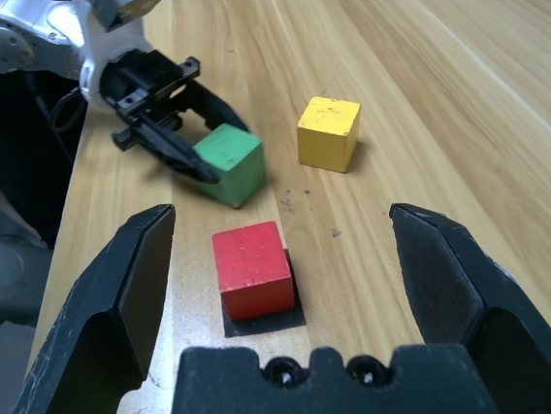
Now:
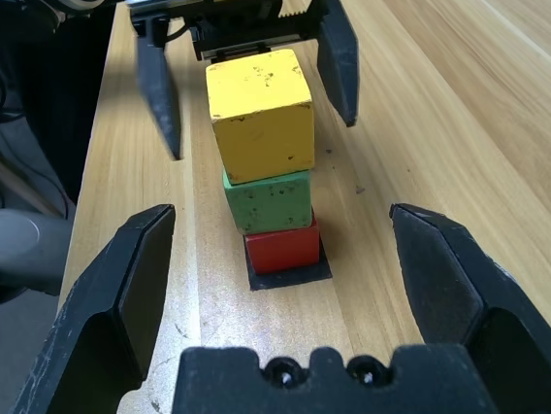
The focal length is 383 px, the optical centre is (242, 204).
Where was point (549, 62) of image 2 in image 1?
[520, 105]
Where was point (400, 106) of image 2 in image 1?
[377, 147]
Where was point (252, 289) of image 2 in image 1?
[227, 335]
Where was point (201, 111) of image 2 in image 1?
hidden
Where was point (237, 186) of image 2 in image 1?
moved
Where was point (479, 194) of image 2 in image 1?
hidden
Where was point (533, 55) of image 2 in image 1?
[504, 98]
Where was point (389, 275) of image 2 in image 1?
[362, 323]
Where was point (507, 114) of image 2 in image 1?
[480, 157]
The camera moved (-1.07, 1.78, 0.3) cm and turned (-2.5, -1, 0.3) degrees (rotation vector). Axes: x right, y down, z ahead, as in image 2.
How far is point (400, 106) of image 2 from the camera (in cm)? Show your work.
In image 1: (377, 147)
Lens distortion: small
With the camera's turn undone = (377, 147) rotated by (2.5, 1, -0.3) degrees = (385, 129)
Shift in y = 129 − 106 = 23 px
Pixels from centre = 129 − 204 = -75 px
Depth = (focal length × move down − pixels from centre × move ahead) ÷ shift = (383 × 1.78 − (-75) × 0.3) ÷ 23 = (681.74 − (-22.5)) ÷ 23 = 704.24 ÷ 23 = 30.6 cm
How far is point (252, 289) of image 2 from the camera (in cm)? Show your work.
In image 1: (227, 335)
Lens distortion: small
With the camera's turn undone = (227, 335) rotated by (2.5, 1, -0.3) degrees = (234, 317)
Shift in y = 317 − 289 = 28 px
Pixels from centre = 317 − 204 = 113 px
Depth = (focal length × move down − pixels from centre × move ahead) ÷ shift = (383 × 1.78 − 113 × 0.3) ÷ 28 = (681.74 − 33.9) ÷ 28 = 647.84 ÷ 28 = 23.1 cm
